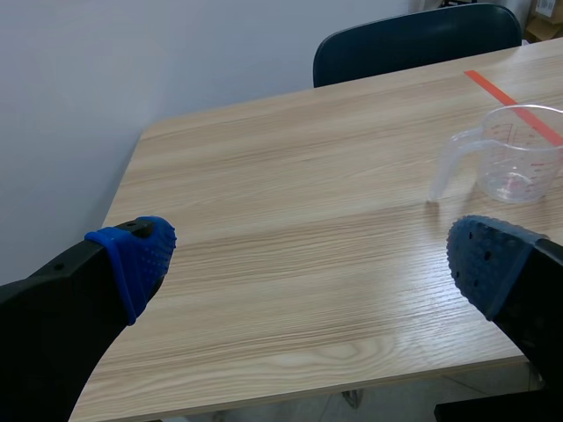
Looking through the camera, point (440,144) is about 50.9 cm away.
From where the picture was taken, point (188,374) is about 32.2 cm away.
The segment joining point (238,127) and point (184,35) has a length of 27.0 cm.
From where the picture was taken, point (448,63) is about 69.8 cm away.
